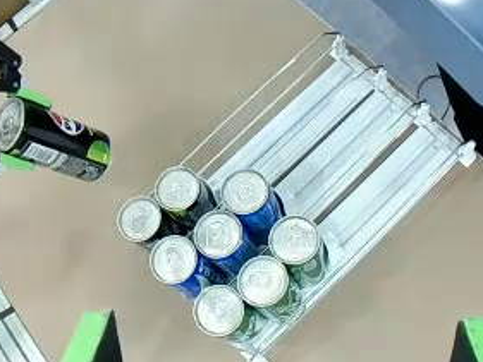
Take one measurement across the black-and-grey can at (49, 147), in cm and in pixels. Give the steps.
Actual size ≈ 4.9 cm
Edge pixels: (43, 166), (60, 115)
Size in the image = sqrt((60 - 43)^2 + (166 - 115)^2) = 54 px
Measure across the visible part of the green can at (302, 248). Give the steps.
Actual size ≈ 4.6 cm
Edge pixels: (283, 263), (321, 236)
Size in the image = sqrt((321 - 283)^2 + (263 - 236)^2) = 47 px
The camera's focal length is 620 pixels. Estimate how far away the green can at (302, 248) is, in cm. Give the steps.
Distance = focal length * actual size / size in the image = 620 * 4.6 / 47 = 60.7 cm
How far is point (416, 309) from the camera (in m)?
0.70
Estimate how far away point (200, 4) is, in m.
0.92
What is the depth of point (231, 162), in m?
0.81
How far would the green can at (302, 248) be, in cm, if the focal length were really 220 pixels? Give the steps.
Distance = focal length * actual size / size in the image = 220 * 4.6 / 47 = 21.5 cm
